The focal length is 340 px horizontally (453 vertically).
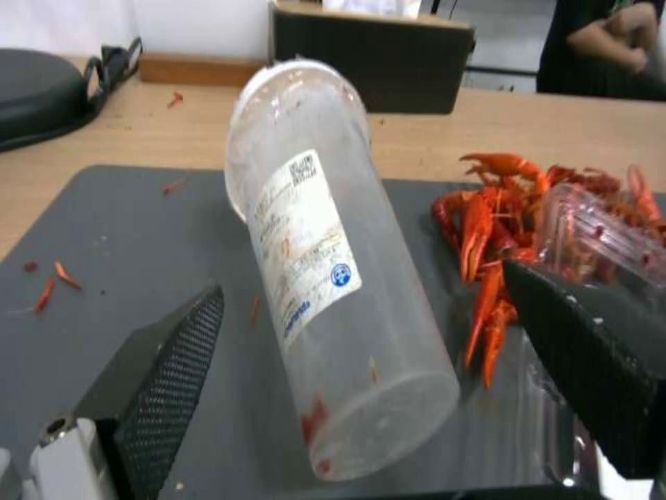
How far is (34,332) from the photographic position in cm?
16.5

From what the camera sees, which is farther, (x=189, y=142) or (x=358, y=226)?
(x=189, y=142)

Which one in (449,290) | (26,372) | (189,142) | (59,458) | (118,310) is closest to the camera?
(59,458)

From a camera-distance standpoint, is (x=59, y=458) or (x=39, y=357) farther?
(x=39, y=357)

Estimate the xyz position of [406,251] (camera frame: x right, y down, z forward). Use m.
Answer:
(0.032, -0.001, 0.142)

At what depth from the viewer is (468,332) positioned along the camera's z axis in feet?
0.624

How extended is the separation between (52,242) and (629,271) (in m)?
0.342

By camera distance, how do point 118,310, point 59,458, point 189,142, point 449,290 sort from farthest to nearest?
point 189,142
point 449,290
point 118,310
point 59,458

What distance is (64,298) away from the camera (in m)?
0.180

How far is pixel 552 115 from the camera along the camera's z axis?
18.25 inches

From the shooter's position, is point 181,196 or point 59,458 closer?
point 59,458

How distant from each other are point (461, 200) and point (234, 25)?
0.318 metres

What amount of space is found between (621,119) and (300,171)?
0.566 metres

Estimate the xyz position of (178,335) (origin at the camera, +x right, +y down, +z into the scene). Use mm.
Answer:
(-41, 17, 91)

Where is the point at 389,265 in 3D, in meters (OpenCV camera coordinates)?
(0.021, 0.003, 0.124)

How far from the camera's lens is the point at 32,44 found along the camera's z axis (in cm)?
41.8

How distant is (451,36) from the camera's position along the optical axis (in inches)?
14.96

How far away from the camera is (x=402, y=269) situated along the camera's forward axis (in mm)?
127

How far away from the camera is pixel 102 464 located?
6.6 centimetres

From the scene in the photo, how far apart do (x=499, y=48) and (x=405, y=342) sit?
2957 mm

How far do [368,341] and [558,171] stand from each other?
10.66 inches

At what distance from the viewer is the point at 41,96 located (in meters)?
0.292

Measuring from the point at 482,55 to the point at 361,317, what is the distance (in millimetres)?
2895
